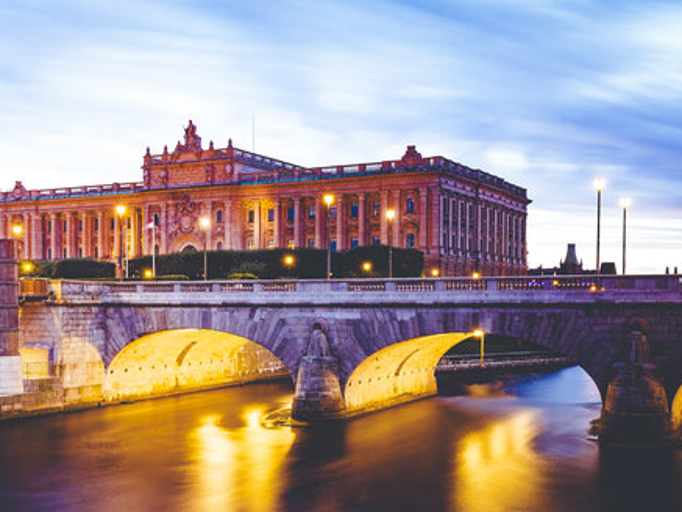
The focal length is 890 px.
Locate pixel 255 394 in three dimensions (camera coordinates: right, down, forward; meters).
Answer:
(-5.68, 9.14, 58.73)

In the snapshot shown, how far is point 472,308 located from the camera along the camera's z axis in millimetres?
41145

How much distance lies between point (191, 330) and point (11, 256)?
10974 mm

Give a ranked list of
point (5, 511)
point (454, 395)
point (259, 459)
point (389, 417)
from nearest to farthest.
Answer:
point (5, 511) < point (259, 459) < point (389, 417) < point (454, 395)

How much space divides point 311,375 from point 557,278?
42.1 ft

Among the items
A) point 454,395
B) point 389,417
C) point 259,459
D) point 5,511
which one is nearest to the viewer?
point 5,511

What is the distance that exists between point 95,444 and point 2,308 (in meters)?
9.98

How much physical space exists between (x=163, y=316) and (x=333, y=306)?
10872 millimetres

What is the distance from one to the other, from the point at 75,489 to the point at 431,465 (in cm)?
1449

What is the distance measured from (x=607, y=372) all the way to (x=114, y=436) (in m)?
23.1

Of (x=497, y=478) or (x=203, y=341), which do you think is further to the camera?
(x=203, y=341)

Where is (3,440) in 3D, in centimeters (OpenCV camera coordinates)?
(-1581, 869, 4096)

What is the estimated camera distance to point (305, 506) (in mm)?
31295

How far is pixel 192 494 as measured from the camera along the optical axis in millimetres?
32998

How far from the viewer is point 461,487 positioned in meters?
34.0

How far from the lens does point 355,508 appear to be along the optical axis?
31155 millimetres

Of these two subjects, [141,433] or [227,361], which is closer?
[141,433]

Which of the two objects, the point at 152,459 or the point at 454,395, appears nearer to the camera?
the point at 152,459

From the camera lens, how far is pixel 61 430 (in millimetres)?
44046

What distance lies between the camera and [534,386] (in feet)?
210

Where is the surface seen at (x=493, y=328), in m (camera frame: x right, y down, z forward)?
(6.86, 3.27, 40.61)

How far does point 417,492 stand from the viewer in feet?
109

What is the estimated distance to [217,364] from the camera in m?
61.6
